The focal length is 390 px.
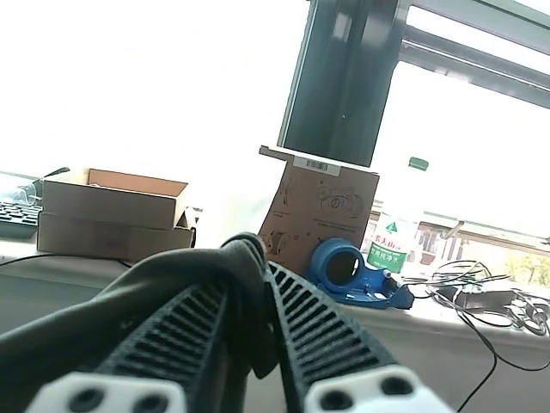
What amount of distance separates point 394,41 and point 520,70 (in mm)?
339

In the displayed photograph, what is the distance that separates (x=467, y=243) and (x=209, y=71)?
28.82 inches

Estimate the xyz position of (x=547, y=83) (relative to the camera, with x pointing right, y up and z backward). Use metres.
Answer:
(0.617, 0.262, -0.867)

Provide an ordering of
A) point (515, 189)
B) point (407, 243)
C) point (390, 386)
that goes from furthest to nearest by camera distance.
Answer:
point (515, 189), point (407, 243), point (390, 386)

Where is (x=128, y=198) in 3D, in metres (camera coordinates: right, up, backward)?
(-0.203, 0.003, -0.557)

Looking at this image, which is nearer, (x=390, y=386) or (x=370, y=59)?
(x=390, y=386)

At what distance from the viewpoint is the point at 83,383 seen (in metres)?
0.07

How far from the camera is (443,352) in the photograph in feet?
2.15

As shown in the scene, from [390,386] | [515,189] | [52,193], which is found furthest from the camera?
[515,189]

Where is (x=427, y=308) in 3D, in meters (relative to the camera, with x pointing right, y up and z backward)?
(0.276, -0.190, -0.691)

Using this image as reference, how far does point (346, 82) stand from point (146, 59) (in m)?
0.39

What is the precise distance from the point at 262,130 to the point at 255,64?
0.13 metres

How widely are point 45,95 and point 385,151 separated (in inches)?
27.78

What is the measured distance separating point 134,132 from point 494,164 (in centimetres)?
81.6

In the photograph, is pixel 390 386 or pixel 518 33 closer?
pixel 390 386

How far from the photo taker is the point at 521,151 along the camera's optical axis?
921 mm

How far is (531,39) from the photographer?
2.466ft

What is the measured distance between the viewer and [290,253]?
2.043 feet

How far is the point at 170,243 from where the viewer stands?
58.6 centimetres

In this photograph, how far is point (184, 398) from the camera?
0.07 m

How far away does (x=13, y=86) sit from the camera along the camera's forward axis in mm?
747

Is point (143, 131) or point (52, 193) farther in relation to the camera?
point (143, 131)

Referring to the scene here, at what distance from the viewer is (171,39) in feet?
2.49
